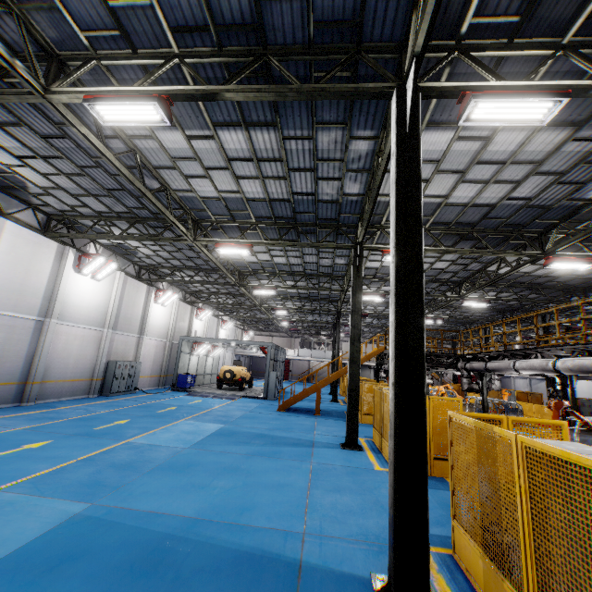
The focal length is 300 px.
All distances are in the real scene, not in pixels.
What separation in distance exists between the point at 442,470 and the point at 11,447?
1228cm

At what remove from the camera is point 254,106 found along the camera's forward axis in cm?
758

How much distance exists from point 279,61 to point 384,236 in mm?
9423

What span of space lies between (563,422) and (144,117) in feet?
32.8

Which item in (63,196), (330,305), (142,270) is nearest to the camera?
(63,196)

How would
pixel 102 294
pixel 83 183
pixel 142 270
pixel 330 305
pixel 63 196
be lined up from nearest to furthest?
pixel 83 183, pixel 63 196, pixel 102 294, pixel 142 270, pixel 330 305

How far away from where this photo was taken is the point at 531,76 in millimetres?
5484

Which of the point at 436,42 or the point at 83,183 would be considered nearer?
the point at 436,42

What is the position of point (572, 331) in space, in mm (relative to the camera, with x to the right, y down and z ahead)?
(13263, 1711, 14219)

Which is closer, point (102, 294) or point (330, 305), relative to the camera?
point (102, 294)

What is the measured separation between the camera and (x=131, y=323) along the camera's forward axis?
21453 millimetres

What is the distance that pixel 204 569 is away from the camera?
13.4 ft

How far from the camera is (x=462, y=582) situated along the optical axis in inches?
167

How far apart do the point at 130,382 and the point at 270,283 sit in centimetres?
1233

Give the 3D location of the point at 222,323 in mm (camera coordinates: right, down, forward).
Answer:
(-10077, 3739, 40562)

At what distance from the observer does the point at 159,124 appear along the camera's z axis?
6.38 m

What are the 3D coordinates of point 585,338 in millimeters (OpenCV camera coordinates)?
(8797, 1281, 9008)

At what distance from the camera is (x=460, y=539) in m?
4.73

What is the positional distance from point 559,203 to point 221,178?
474 inches

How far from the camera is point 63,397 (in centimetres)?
1609

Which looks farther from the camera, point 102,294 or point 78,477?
point 102,294

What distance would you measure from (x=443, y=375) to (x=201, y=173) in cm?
2876

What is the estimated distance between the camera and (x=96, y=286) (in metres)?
18.0
